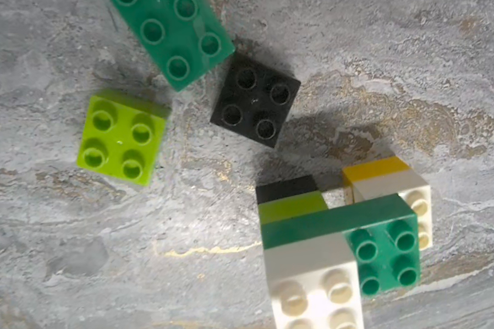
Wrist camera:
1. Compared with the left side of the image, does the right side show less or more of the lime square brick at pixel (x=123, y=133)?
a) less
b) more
a
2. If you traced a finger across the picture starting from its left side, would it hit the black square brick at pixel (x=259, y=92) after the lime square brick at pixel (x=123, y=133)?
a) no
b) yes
b
